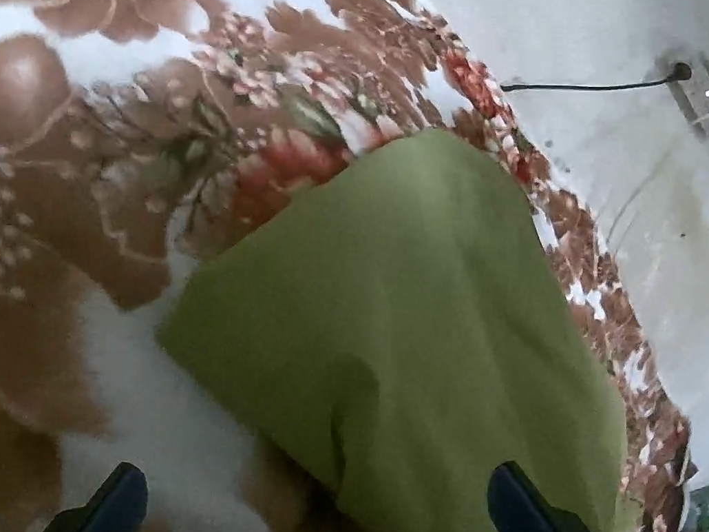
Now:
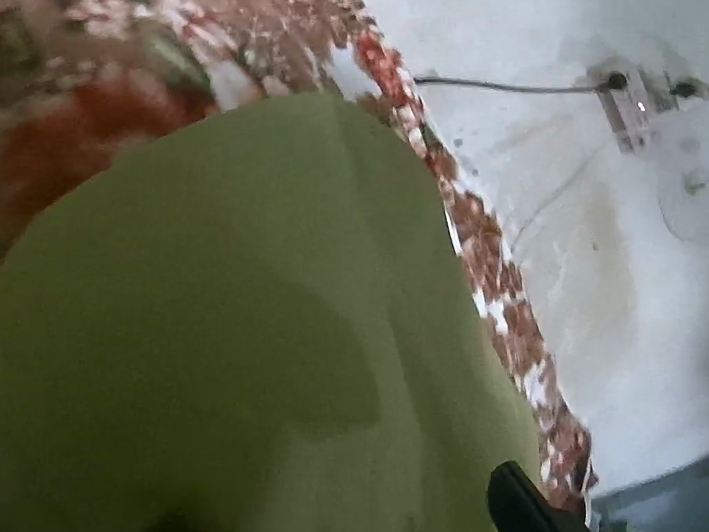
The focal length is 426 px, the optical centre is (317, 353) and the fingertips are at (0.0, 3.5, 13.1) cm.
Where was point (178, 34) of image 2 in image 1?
[310, 93]
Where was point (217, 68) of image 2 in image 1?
[342, 117]
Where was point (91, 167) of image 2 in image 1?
[281, 205]
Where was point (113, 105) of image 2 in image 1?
[286, 160]
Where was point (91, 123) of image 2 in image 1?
[277, 174]
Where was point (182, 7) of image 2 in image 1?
[305, 67]
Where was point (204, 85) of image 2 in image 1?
[338, 134]
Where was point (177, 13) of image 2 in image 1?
[304, 73]
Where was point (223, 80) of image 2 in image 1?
[349, 127]
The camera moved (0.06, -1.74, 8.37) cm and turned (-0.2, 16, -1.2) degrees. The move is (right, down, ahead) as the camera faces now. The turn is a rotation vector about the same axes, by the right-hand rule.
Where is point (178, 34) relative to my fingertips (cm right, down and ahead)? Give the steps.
Same point in image 1: (310, 93)
Lens distortion: too large to triangulate
Estimated depth: about 17.7 cm
Right of the camera: about -7.7 cm
Down from the camera: about -17.7 cm
Offset = (right, down, depth) - fingertips = (-7.7, -17.7, 17.7) - (0.0, 3.5, 13.1) = (-7.7, -21.2, 4.6) cm
Between the fingers? no
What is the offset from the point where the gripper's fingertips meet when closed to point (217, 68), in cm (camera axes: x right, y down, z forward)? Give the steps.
Same point in image 1: (342, 117)
Lens distortion: too large to triangulate
Estimated depth: about 20.0 cm
Right of the camera: about -5.8 cm
Down from the camera: about -16.4 cm
Offset = (right, down, depth) - fingertips = (-5.8, -16.4, 20.0) - (0.0, 3.5, 13.1) = (-5.8, -19.9, 6.9) cm
Between the fingers? no
